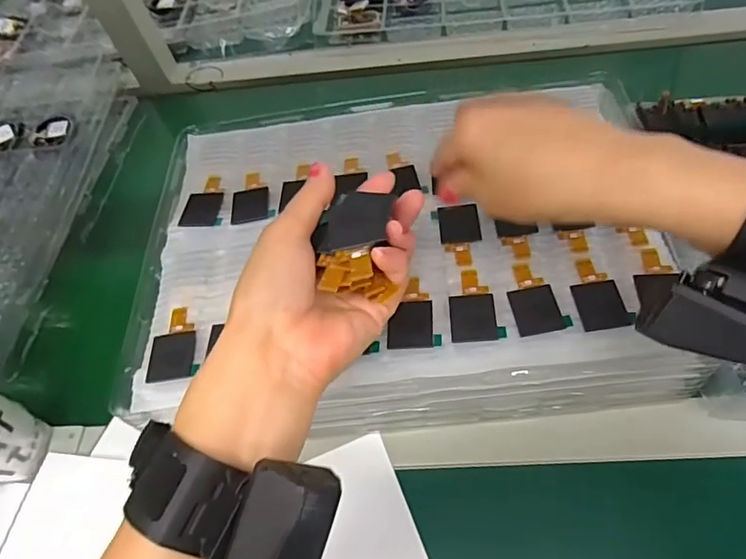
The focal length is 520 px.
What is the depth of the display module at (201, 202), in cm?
39.7
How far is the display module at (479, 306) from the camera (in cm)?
32.2
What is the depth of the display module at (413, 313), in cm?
32.3
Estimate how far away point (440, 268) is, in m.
0.357
